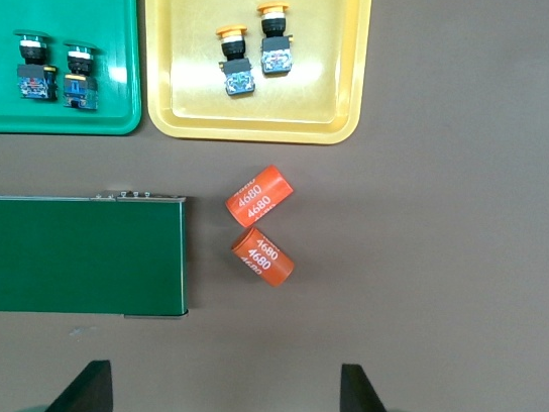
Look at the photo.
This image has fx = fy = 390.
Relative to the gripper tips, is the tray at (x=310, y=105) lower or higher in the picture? In the picture, the tray at (x=310, y=105) appears higher than the gripper tips.
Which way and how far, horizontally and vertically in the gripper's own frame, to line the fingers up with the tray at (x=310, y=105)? It's 8.5 cm to the right and 18.2 cm up in the gripper's frame.
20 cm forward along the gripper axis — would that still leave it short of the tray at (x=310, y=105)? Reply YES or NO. YES
